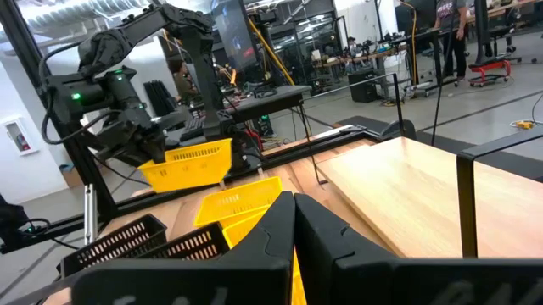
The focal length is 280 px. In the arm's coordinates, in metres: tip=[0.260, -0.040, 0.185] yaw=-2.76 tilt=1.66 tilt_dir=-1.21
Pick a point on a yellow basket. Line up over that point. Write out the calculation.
Yellow basket: pixel (197, 165)
Spot straight below the gripper: below the image
Offset right in the image: about -0.172 m
Offset up in the image: about 0.395 m
Image right, in the arm's axes = (cos(yaw), sin(yaw)) = (cos(-2.76), sin(-2.76)) = (-0.928, -0.372)
Image up, in the arm's axes = (-sin(yaw), cos(yaw)) = (0.372, -0.928)
Move = offset right * image right + offset up * image up = -0.172 * (-0.928, -0.372) + 0.395 * (0.372, -0.928) = (0.307, -0.303) m
New position = tip + move = (0.260, -0.040) + (0.307, -0.303) = (0.567, -0.343) m
Length of the move = sqrt(0.307^2 + (-0.303)^2) = 0.431 m
Lined up before the move (within 0.02 m)? 0.431 >= 0.02, so no
